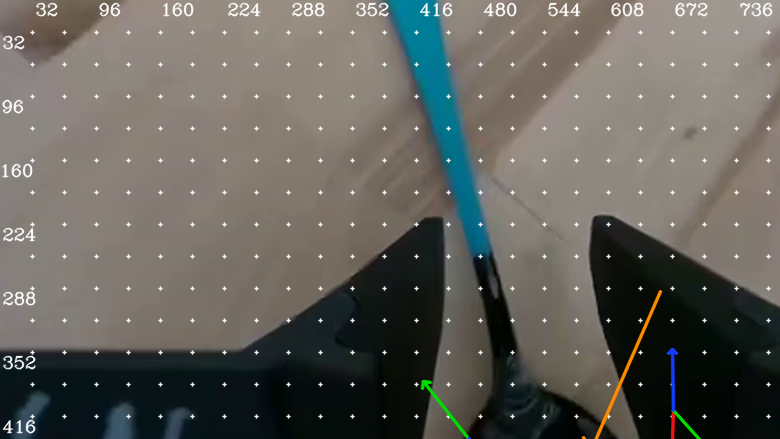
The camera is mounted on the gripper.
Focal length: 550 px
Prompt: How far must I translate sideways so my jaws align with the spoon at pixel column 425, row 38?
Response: 2.0 centimetres left to line up with the spoon at pixel column 425, row 38.

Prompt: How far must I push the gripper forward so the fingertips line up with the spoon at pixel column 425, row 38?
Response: Around 4.5 centimetres to go.

